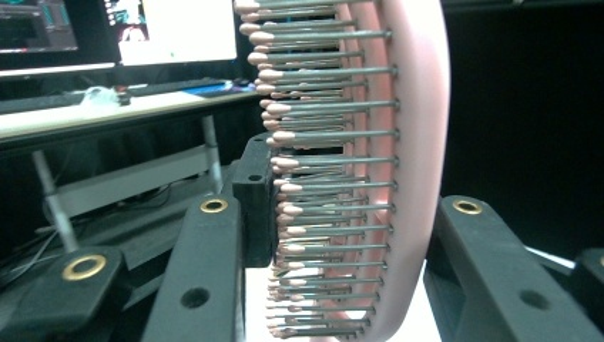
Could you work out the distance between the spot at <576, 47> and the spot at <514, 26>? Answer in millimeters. 160 mm
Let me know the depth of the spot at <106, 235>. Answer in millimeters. 1650 mm
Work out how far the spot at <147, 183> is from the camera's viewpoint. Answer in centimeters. 163.6 cm
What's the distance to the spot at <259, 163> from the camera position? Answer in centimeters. 9.3 cm
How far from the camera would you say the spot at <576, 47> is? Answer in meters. 0.804 m
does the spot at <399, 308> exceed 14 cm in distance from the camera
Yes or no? no
